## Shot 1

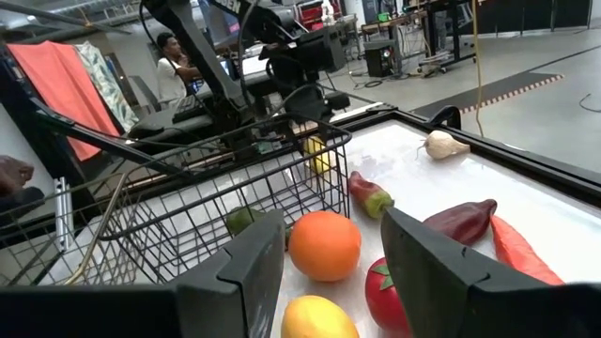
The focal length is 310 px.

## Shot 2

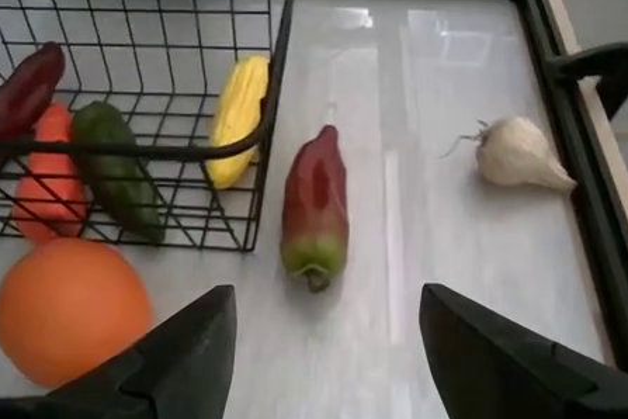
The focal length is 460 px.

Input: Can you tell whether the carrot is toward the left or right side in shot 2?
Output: left
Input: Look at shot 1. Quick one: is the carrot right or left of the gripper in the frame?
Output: right
